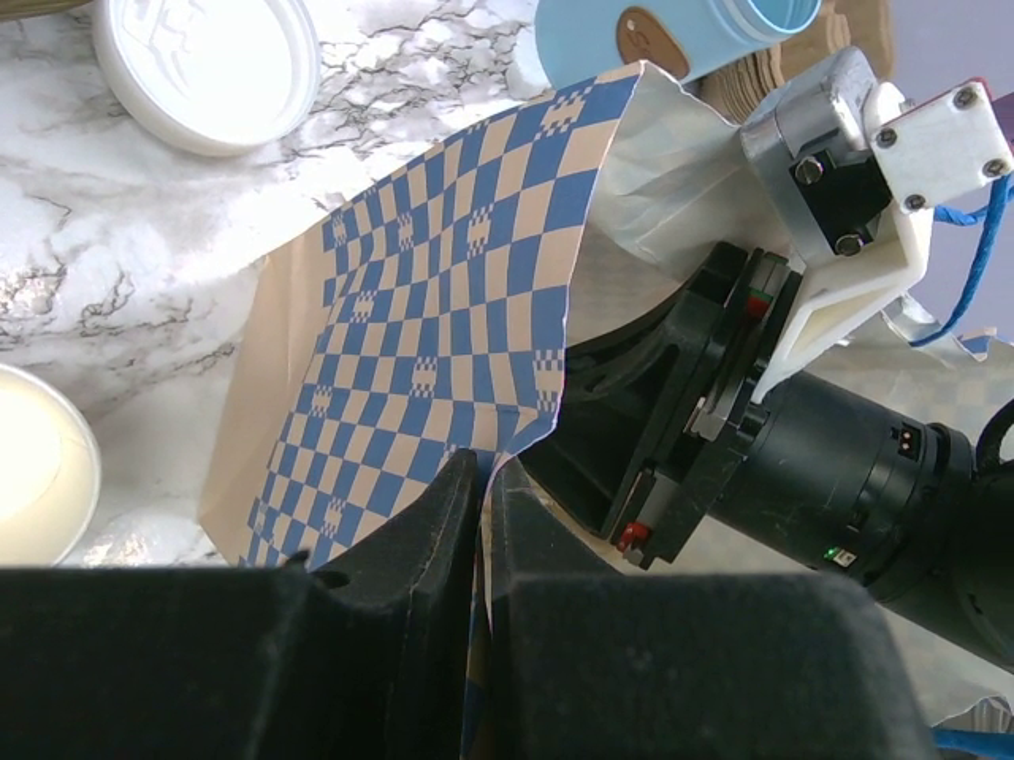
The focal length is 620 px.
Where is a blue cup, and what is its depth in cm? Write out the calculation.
Position in the image: (587, 38)
Edges: (537, 43), (777, 43)
Size in pixels = 777 - 537 = 240 px
Actual size ≈ 16.1 cm
Distance = focal length * actual size / size in pixels = 620 * 16.1 / 240 = 41.6 cm
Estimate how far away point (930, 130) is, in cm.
11.7
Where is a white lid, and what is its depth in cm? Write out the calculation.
Position in the image: (219, 75)
Edges: (106, 77), (319, 77)
Size in pixels = 319 - 106 = 213 px
Actual size ≈ 9.4 cm
Distance = focal length * actual size / size in pixels = 620 * 9.4 / 213 = 27.4 cm
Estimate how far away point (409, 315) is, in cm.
18.6
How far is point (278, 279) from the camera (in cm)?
30.9
